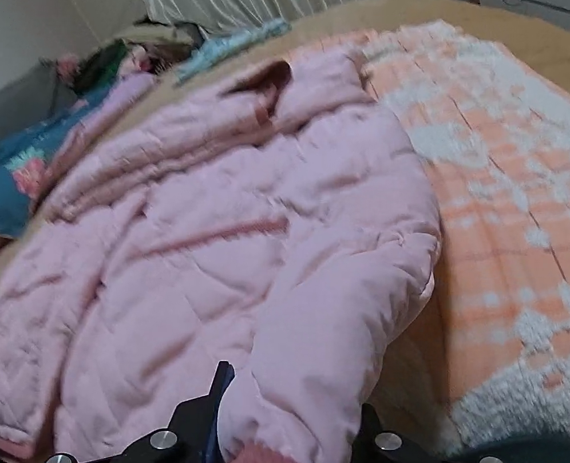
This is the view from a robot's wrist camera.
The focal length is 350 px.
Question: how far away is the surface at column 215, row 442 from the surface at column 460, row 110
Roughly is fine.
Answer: 349 mm

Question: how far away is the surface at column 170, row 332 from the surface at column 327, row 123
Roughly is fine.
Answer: 240 mm

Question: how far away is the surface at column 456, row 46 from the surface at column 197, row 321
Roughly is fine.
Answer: 575 mm

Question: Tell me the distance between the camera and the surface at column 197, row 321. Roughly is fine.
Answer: 185 mm

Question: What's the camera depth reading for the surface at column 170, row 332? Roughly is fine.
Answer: 186 mm

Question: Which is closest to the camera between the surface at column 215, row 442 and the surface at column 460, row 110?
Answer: the surface at column 215, row 442

